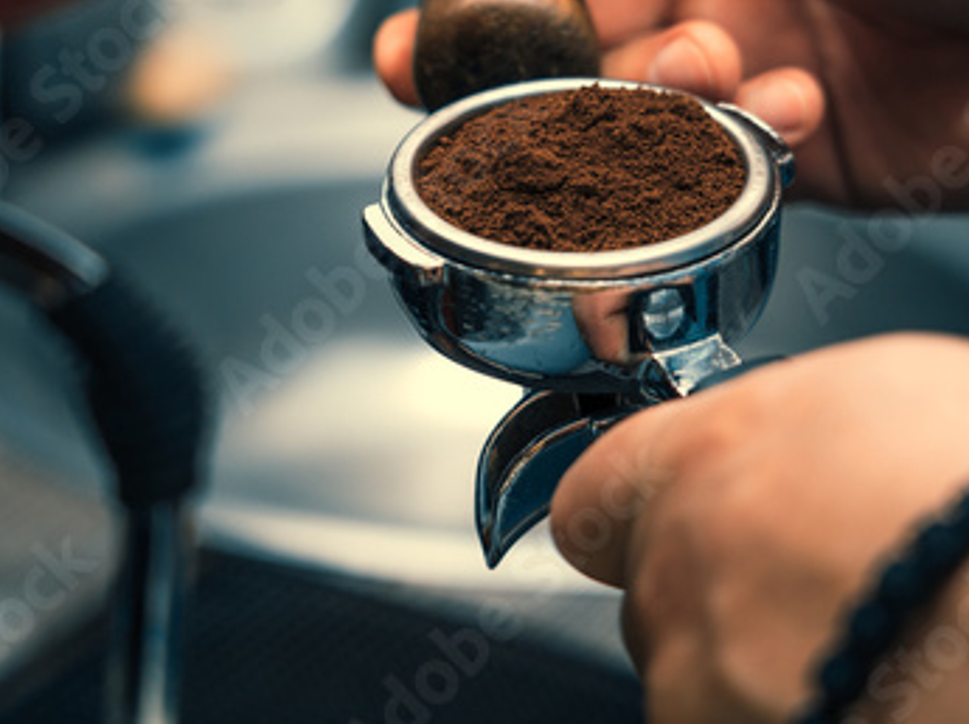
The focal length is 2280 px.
What's the chrome portafilter basket's width, in meters?
0.062
how long is the coffee grounds mound
Answer in meters.
0.059
How far is the coffee grounds mound near (582,169) to the chrome portafilter basket near (577,310), in meters?
0.040
Where along the depth axis is the coffee grounds mound, counting from the camera, in meters?
0.414
